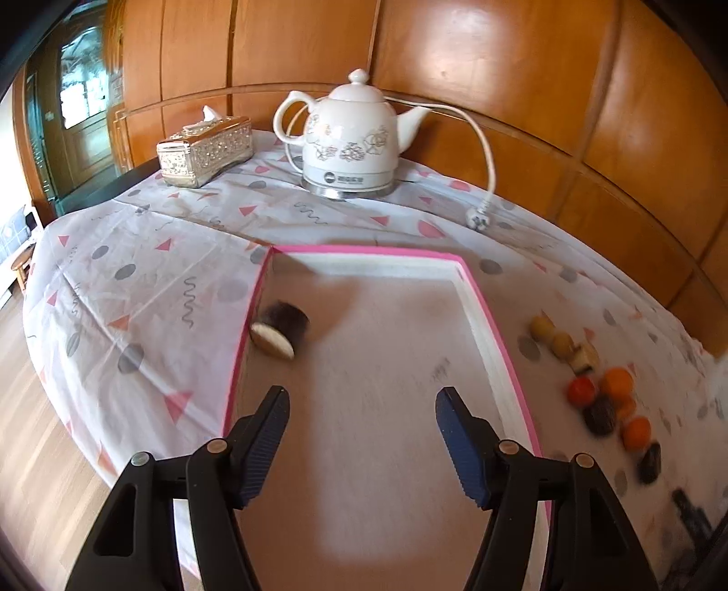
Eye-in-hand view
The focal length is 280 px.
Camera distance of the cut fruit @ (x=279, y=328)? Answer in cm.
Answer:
17.4cm
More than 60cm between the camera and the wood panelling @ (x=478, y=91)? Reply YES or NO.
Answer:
NO
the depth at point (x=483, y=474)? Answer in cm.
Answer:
6.1cm
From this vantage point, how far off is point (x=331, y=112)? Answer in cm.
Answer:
29.9cm
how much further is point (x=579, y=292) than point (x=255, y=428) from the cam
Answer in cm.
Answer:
22.8cm
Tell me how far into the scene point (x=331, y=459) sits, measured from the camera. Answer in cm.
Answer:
15.2cm
